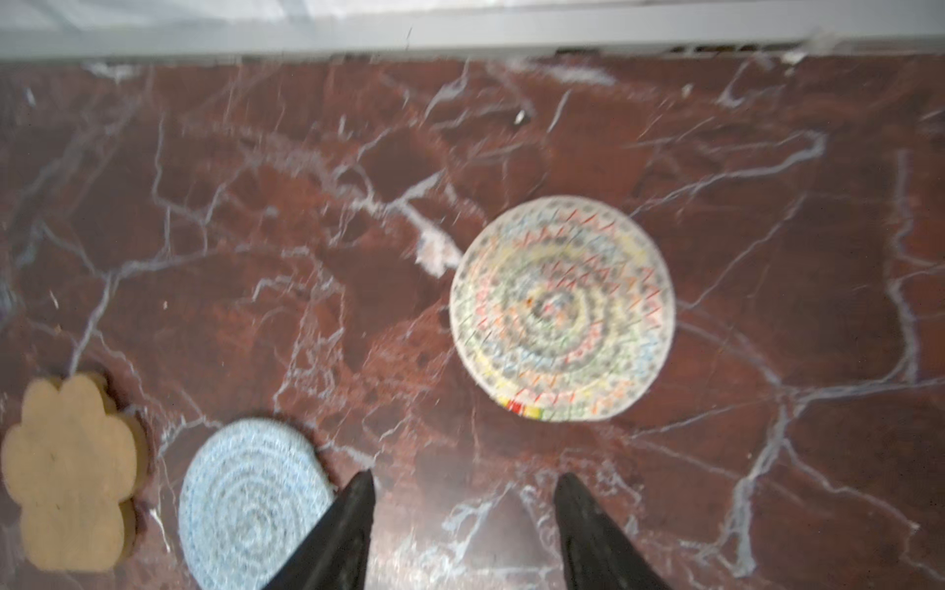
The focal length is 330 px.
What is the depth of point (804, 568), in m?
0.149
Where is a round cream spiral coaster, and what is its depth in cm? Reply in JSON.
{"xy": [562, 309], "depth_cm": 16.5}
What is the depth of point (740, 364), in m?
0.156
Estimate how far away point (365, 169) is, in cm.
19.4
